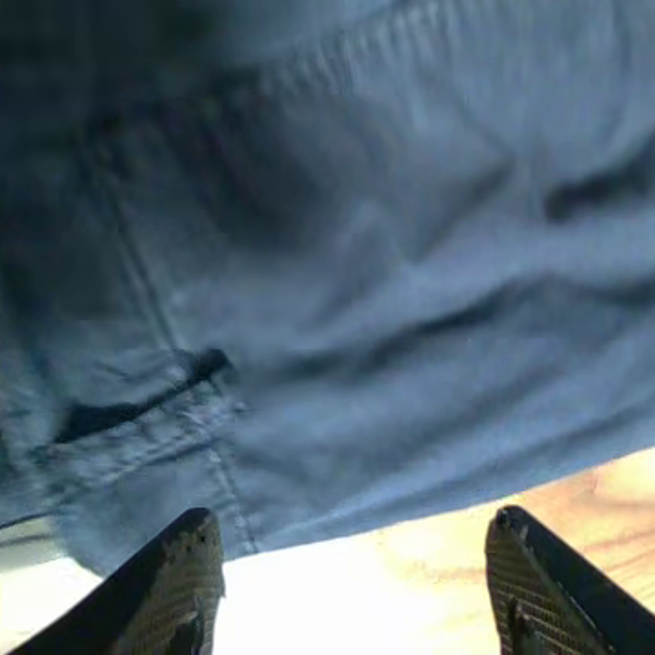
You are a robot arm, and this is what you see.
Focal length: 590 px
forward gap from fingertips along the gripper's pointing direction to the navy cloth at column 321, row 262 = 3.8 in
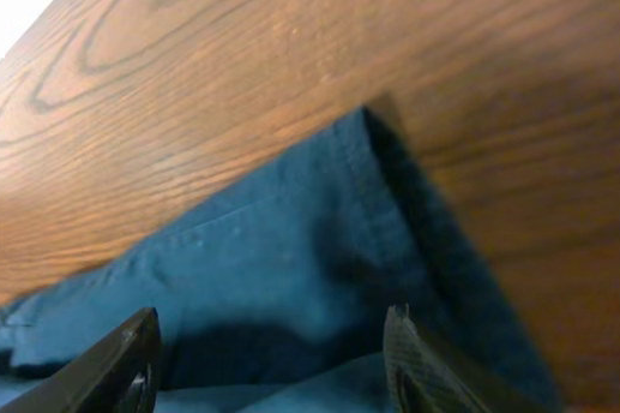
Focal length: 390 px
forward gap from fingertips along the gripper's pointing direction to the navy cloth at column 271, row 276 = 2.3 in
